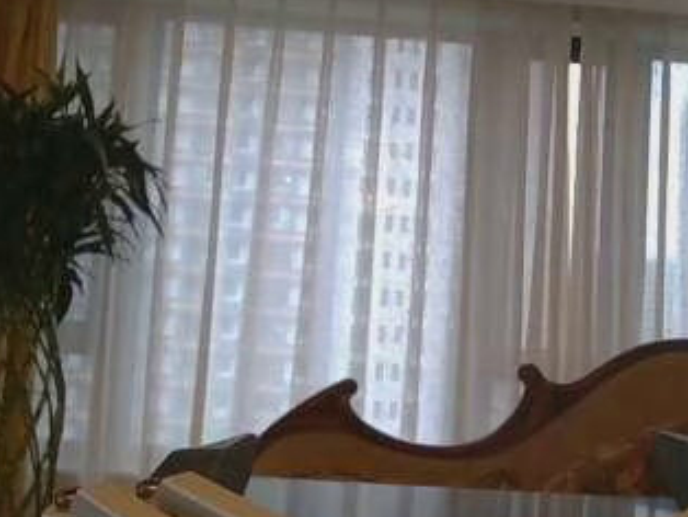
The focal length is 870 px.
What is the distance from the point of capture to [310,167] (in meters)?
3.275

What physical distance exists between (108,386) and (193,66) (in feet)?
4.041

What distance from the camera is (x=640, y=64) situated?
3326 millimetres

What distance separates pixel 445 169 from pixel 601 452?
4.230 feet

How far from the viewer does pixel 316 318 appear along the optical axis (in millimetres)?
3234

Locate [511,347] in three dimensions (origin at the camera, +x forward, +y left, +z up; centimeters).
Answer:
(322.3, -63.4, -33.4)

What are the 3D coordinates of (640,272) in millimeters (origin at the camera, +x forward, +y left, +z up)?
(3275, -1154, -55)

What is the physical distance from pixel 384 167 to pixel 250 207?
1.714ft

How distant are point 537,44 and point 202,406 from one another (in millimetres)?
1876

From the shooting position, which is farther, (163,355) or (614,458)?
(163,355)

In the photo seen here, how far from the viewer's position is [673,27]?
3.335 metres

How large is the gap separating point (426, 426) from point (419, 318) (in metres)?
0.399

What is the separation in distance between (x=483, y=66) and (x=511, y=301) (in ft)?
2.992

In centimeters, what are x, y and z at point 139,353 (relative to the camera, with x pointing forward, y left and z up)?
(324.5, 74.6, -35.0)

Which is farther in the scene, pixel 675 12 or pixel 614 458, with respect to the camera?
pixel 675 12

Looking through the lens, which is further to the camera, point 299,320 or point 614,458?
point 299,320

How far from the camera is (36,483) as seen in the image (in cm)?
248.5

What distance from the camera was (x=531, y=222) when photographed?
10.707 feet

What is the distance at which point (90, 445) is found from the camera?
322.7 cm

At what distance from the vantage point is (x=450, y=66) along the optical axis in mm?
3303

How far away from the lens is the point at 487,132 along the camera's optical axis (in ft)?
10.786
